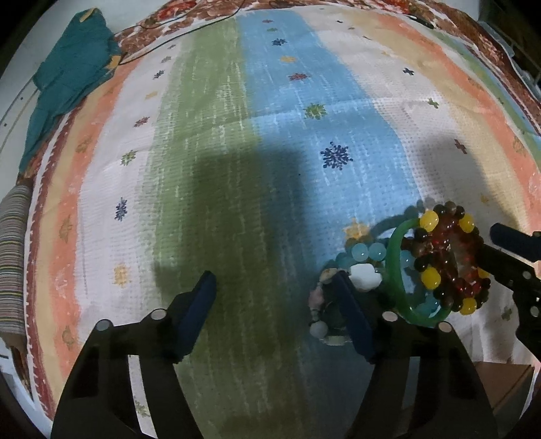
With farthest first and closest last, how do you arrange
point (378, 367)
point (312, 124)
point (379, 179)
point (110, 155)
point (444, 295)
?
point (110, 155) > point (312, 124) > point (379, 179) > point (444, 295) > point (378, 367)

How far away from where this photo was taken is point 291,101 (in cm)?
16.8

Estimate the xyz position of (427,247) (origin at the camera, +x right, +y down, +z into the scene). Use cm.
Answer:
(9.5, 1.5, 10.3)

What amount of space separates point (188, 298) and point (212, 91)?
0.684 feet

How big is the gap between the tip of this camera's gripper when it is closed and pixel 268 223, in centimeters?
3.5

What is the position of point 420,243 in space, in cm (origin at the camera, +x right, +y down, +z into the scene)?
(9.0, 1.3, 10.5)

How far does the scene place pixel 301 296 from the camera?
118 millimetres

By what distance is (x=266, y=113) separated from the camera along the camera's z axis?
0.17 m

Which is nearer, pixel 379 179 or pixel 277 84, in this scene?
pixel 379 179

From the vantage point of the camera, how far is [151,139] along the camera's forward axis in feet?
0.57

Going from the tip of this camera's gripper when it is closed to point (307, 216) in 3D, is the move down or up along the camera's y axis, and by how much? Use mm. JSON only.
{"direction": "up", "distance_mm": 39}

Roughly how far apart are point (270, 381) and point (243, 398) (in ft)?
0.08

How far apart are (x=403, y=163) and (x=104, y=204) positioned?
0.895 ft

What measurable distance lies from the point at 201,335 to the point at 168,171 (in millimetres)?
131

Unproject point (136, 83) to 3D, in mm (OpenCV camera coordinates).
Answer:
(-229, -233, 229)

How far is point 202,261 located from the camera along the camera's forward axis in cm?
13.0

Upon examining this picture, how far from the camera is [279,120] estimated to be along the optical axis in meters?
0.16

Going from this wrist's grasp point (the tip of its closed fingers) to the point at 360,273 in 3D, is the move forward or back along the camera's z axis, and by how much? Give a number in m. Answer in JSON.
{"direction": "back", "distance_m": 0.020}

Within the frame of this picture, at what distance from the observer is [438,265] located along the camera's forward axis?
3.84 inches

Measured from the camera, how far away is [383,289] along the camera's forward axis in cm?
10.4

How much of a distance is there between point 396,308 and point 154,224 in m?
0.17

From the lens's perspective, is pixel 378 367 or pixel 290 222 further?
pixel 290 222

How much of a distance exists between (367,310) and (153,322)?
0.09 metres

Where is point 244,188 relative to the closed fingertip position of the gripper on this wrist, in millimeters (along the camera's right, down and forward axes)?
(-21, -59, 14)

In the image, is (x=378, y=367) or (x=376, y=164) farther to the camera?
(x=376, y=164)

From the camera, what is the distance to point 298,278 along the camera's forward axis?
0.12 metres

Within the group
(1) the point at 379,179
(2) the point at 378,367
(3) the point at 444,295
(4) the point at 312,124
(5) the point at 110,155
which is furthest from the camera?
(5) the point at 110,155
